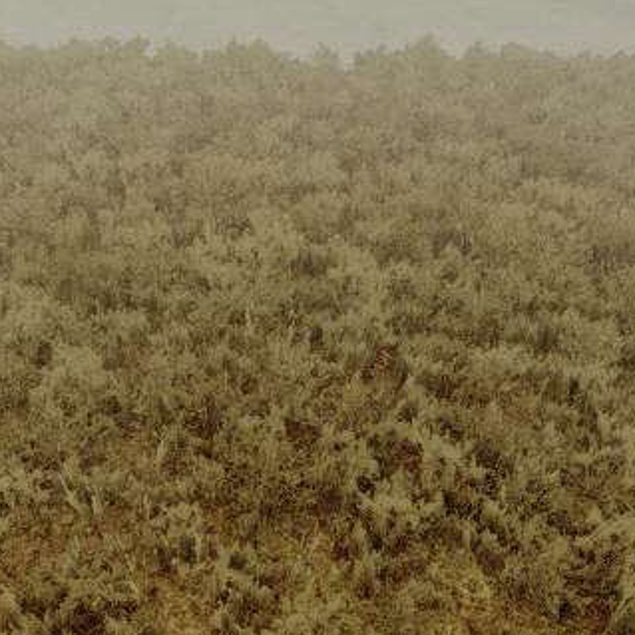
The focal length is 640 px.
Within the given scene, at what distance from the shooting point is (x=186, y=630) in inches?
147

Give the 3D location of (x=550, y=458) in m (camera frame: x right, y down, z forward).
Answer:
(1.74, 1.08, 4.82)

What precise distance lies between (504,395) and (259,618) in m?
3.21

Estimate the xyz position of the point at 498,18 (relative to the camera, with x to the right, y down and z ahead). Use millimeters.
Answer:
(5778, -9526, 22063)

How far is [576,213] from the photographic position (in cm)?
856

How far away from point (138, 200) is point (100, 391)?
332 centimetres

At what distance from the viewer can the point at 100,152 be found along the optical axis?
836 centimetres

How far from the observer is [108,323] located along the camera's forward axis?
19.8ft

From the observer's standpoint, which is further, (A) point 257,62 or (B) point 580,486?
(A) point 257,62

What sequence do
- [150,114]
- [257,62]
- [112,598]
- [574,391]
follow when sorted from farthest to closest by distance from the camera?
[257,62] > [150,114] > [574,391] > [112,598]

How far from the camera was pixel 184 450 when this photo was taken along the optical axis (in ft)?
16.3

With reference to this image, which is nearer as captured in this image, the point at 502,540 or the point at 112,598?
the point at 112,598

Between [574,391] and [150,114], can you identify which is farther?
[150,114]

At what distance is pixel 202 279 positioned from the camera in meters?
6.96

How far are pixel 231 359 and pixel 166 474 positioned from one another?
1.34 metres

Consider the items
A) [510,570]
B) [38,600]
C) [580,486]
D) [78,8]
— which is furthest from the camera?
[78,8]

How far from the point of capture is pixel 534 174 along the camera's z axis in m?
9.38

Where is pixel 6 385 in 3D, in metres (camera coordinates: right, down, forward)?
(-2.54, 0.56, 5.01)

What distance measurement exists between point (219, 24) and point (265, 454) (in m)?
17.7

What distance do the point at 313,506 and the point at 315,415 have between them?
72cm

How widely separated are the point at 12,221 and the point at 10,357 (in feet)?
9.30

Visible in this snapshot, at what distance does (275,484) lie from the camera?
4.28 meters

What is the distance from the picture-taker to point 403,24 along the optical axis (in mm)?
20601
